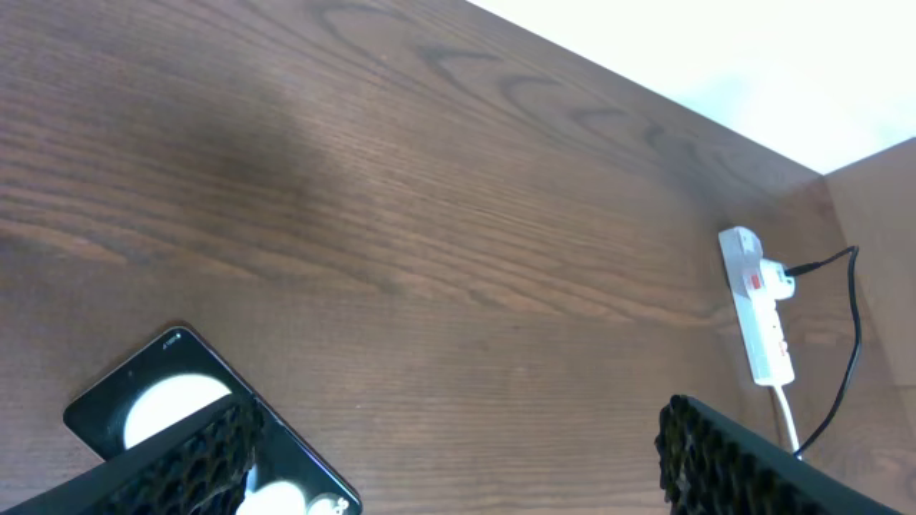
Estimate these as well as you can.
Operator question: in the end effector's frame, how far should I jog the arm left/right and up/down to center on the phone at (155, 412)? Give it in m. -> left 0.168 metres / down 0.116 metres
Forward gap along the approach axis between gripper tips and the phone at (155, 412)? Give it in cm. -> 11.9 centimetres
